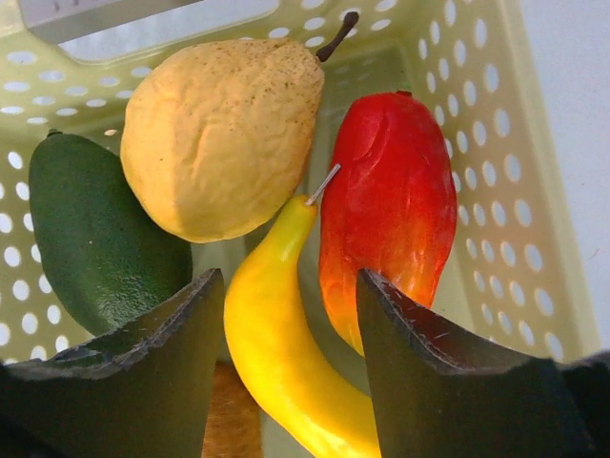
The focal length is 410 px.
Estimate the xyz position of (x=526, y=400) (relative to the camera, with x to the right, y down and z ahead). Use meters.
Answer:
(0.026, 0.020, 0.048)

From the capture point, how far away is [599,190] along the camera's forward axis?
0.656 feet

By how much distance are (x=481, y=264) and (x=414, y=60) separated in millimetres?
98

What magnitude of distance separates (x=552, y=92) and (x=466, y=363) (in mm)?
182

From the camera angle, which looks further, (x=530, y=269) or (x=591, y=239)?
(x=591, y=239)

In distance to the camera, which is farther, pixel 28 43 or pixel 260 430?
pixel 260 430

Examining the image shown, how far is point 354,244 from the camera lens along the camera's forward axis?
15.0 cm

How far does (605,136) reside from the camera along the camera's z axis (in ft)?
0.653

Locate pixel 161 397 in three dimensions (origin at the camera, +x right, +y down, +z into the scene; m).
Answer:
(-0.027, 0.032, 0.076)

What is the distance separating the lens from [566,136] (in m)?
0.200

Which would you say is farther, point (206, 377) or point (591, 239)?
point (591, 239)

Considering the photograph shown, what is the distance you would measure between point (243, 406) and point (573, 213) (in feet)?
0.593

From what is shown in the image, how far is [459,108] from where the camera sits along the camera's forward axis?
166 millimetres

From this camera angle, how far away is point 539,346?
0.488 feet

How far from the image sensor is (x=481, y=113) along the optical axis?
15.2cm

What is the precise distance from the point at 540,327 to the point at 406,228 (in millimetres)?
59

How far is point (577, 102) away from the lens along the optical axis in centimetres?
19.9
